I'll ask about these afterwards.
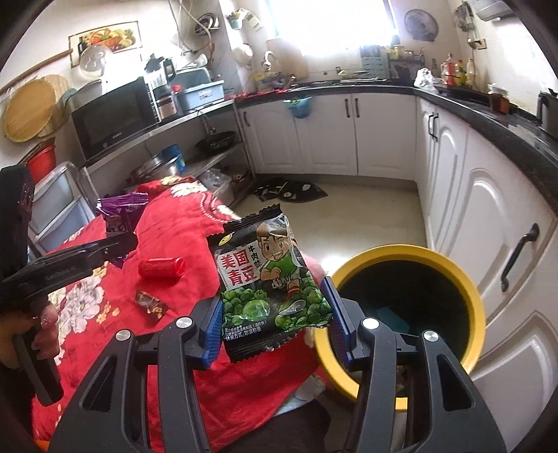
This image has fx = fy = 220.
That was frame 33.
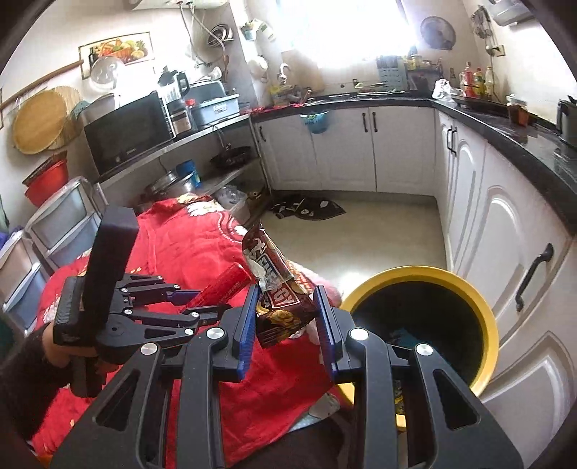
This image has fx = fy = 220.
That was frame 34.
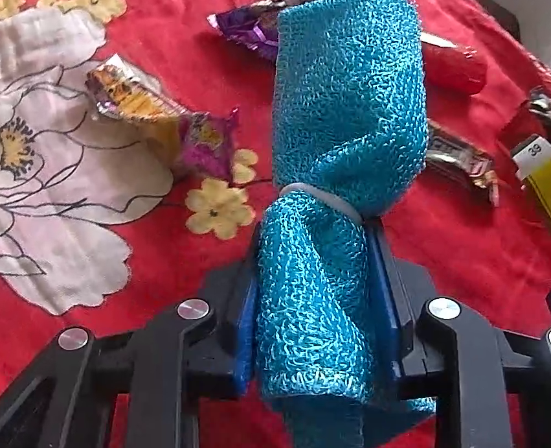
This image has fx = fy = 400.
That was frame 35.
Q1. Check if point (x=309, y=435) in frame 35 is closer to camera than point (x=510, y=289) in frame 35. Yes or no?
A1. yes

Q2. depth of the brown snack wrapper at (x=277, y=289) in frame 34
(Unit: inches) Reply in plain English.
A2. Close to 4.5 in.

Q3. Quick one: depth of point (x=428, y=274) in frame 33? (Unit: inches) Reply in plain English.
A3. Its depth is about 11.9 in.

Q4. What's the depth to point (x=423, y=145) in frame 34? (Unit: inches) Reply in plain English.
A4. 42.0 in or so.

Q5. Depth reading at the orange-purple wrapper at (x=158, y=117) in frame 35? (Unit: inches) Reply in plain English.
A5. Approximately 6.2 in.

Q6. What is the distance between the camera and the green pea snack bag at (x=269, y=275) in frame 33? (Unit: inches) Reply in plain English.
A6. Its depth is about 4.1 in.

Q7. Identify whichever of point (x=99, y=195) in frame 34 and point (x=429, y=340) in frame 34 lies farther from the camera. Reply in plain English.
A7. Point (x=99, y=195) in frame 34 is further away.

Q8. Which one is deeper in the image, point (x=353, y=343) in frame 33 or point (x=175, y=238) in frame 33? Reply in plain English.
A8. I think point (x=175, y=238) in frame 33.

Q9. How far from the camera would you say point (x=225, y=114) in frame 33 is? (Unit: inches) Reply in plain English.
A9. 58.7 in or so.

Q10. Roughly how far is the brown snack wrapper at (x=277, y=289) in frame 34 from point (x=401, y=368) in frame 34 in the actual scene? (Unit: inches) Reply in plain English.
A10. Around 2.9 in.

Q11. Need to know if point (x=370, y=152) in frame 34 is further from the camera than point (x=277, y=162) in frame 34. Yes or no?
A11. no

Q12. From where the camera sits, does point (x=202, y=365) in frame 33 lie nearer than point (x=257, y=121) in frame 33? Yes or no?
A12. yes

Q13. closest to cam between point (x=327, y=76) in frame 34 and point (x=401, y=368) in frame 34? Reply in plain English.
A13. Point (x=401, y=368) in frame 34, it seems.

